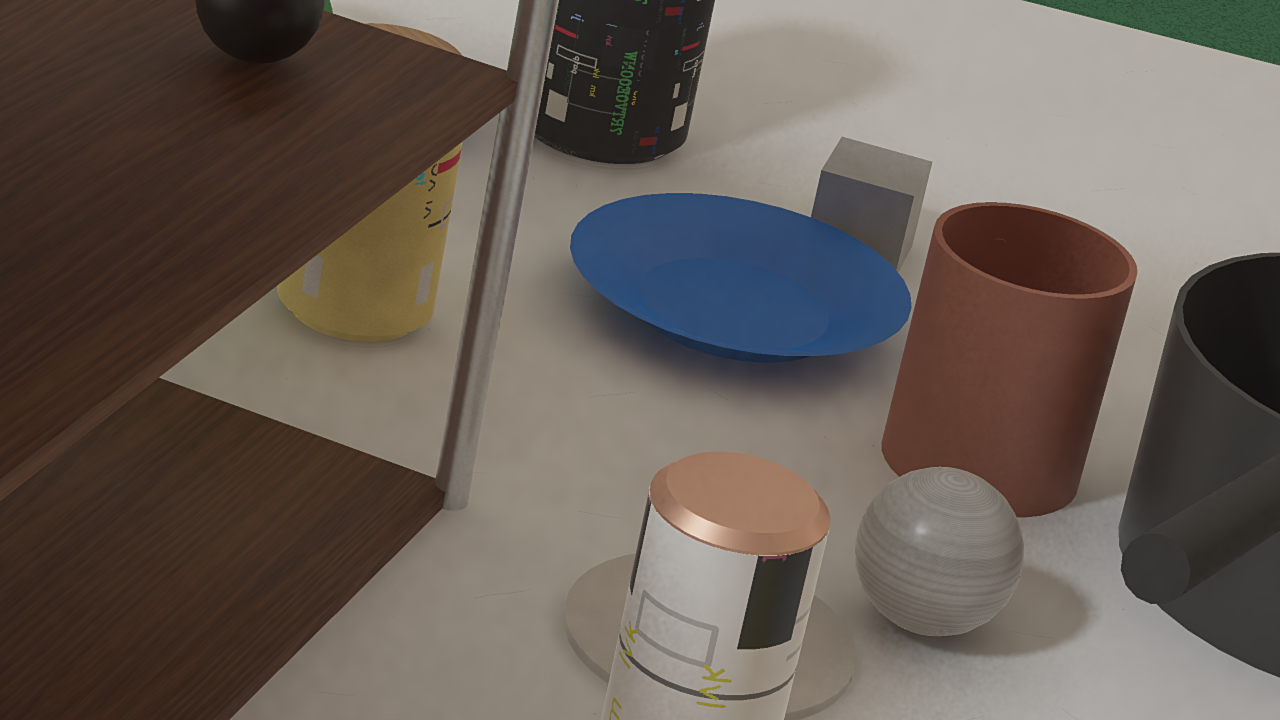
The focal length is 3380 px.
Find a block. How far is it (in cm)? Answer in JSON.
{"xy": [873, 196], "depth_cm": 141.7}
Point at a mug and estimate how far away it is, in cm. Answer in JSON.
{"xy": [1010, 351], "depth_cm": 123.5}
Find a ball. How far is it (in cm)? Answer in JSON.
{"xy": [939, 551], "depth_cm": 114.6}
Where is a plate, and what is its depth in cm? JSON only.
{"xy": [740, 276], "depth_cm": 139.9}
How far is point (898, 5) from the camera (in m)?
1.720
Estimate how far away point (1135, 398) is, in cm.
137.4
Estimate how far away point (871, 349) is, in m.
1.370
